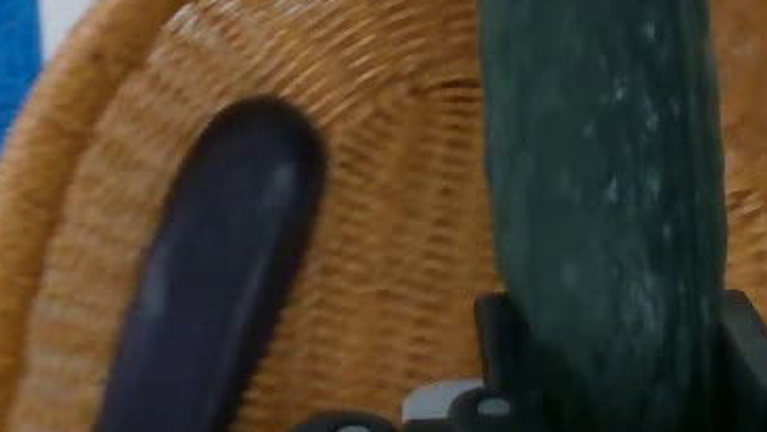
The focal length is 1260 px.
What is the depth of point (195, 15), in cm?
35.4
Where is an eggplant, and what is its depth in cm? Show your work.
Pixel: (189, 330)
Endpoints: (121, 335), (247, 384)
Size in pixels = √((247 − 121)² + (384 − 335)²) = 135 px
True size ≈ 3.8 cm
Distance = focal length × true size ÷ size in pixels = 1260 × 3.8 ÷ 135 = 35.5 cm
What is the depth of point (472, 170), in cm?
36.8
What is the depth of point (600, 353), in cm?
16.4
